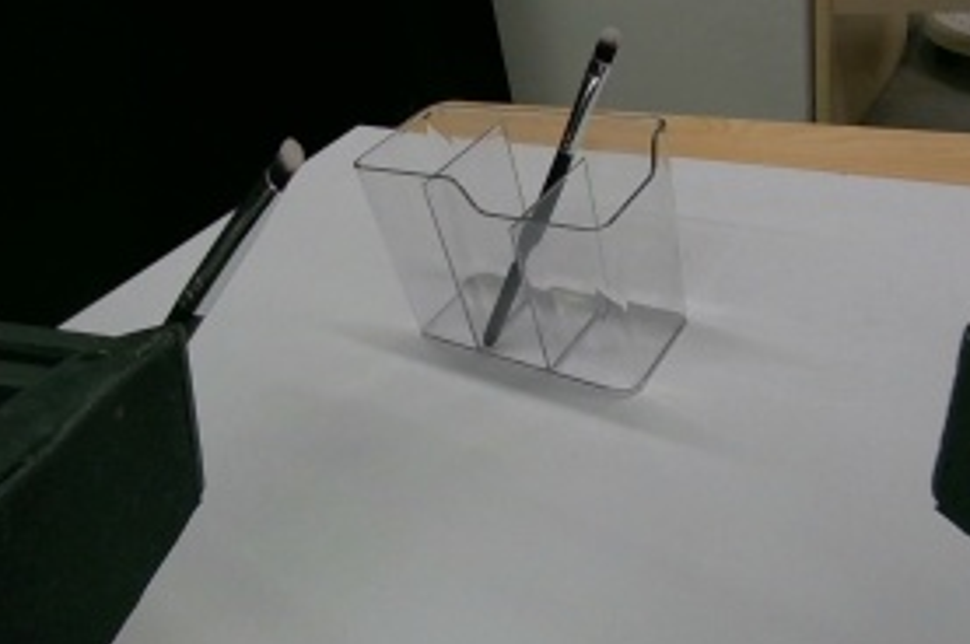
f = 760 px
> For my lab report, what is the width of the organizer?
Roughly 5.2 inches
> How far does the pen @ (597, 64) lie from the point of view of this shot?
Roughly 12.1 inches
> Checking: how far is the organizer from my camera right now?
Roughly 11.1 inches
